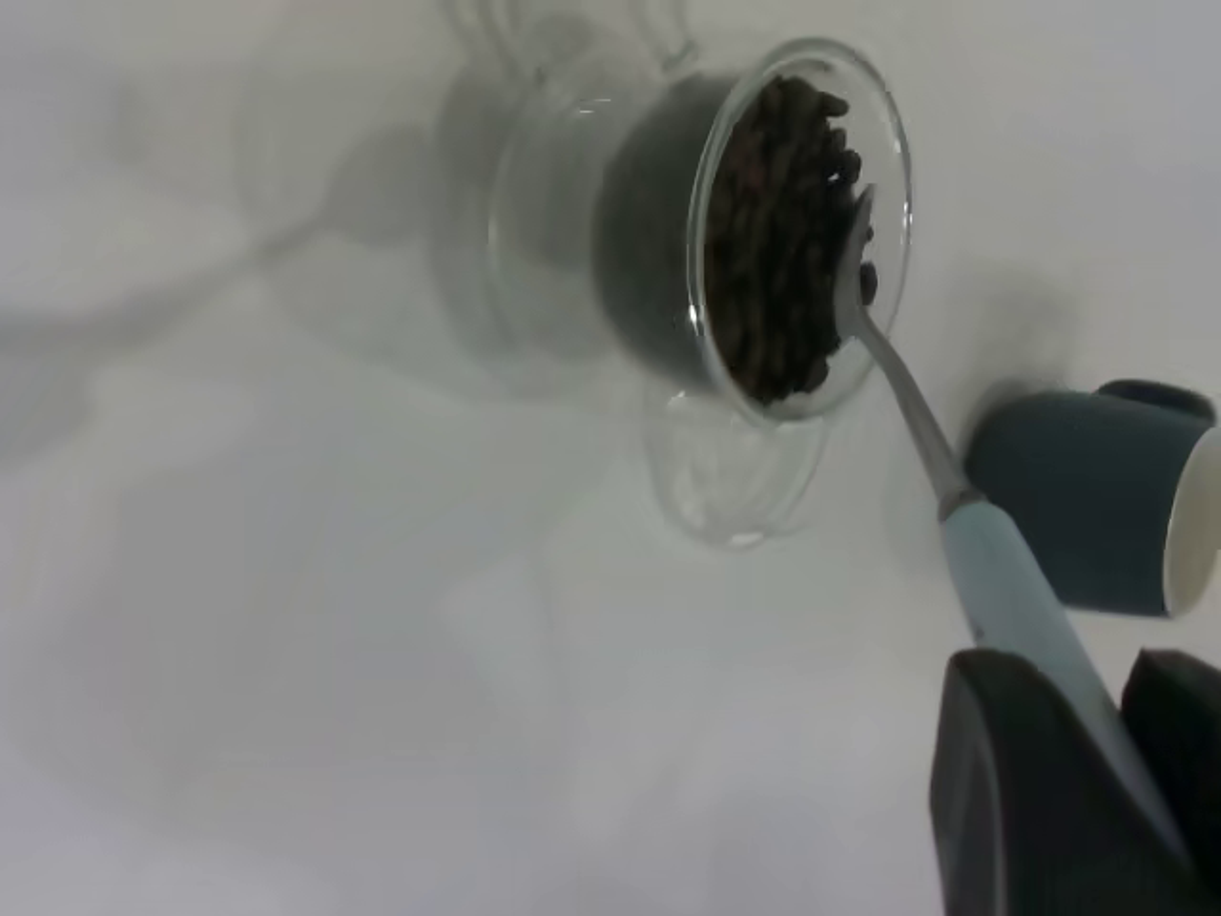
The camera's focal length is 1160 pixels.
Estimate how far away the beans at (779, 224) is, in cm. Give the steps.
True span ≈ 7.5 cm
Edge pixels: (758, 401), (797, 77)
Span in the image = √((797 − 758)² + (401 − 77)²) = 326 px
Distance = focal length × true span ÷ span in the image = 1160 × 7.5 ÷ 326 = 26.7 cm
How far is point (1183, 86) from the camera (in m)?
0.65
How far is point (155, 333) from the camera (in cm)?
25.4
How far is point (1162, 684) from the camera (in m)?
0.11
